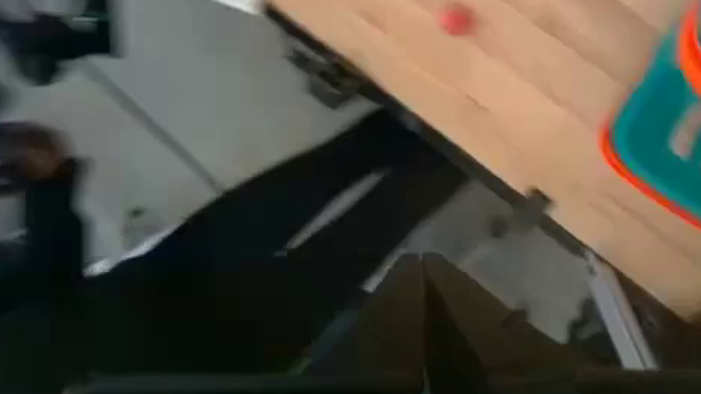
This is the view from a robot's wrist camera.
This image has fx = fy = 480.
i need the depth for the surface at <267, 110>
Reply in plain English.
From the viewpoint of this photo, the surface at <267, 110> is 172 cm away.
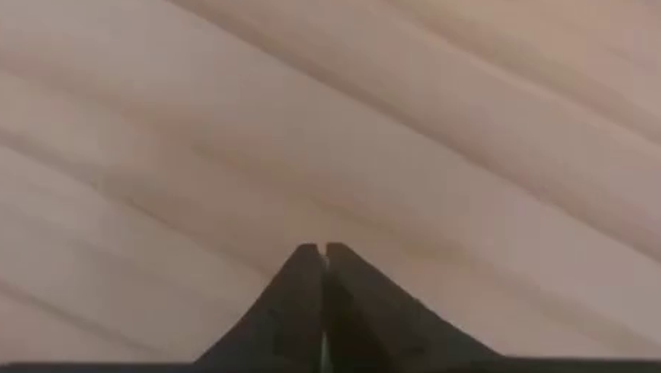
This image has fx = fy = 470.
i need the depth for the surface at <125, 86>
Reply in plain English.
From the viewpoint of this photo, the surface at <125, 86> is 13 cm away.
